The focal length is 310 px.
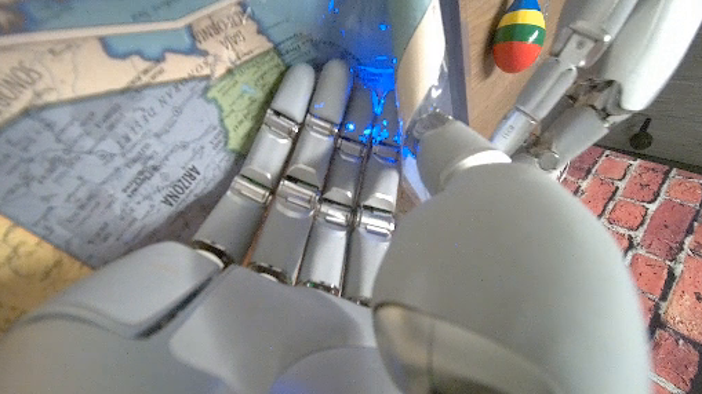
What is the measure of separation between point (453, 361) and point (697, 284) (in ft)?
2.66

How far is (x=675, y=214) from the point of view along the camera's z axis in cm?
69.3

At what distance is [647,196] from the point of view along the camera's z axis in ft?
2.46

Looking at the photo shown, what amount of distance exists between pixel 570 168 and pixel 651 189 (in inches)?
6.81

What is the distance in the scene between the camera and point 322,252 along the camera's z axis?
107 millimetres

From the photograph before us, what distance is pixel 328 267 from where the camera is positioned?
10.5cm

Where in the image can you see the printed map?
[79,121]

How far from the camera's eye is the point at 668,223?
67.6 cm

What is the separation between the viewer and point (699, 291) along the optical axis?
55.2cm

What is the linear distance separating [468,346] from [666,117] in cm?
223.6

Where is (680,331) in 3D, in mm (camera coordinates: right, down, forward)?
(540, 205, 504)

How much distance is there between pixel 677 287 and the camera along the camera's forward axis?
1.854 ft

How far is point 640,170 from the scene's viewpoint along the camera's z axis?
818mm

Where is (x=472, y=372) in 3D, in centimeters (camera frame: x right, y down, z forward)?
(1.8, 2.5, 4.6)
